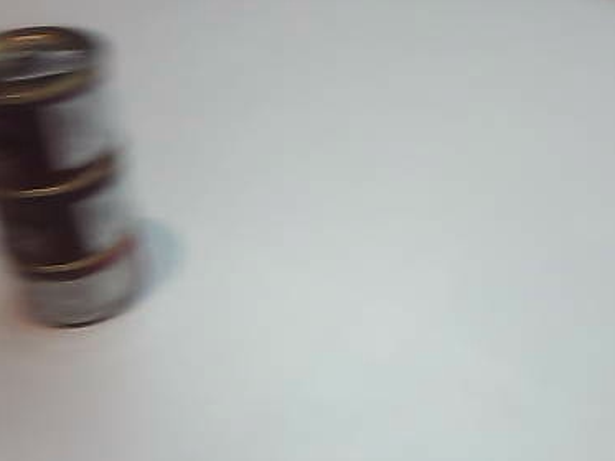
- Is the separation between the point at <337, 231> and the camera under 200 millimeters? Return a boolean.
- False
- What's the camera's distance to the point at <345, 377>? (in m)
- It's 0.303 meters away.
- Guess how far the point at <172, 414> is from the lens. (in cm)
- About 29.3 centimeters from the camera.
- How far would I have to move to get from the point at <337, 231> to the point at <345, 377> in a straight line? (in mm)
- Estimated: 88 millimeters.
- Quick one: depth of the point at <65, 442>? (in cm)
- Maybe 28.7 centimeters.
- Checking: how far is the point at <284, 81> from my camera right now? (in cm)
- Somewhere near 46.6 centimeters.
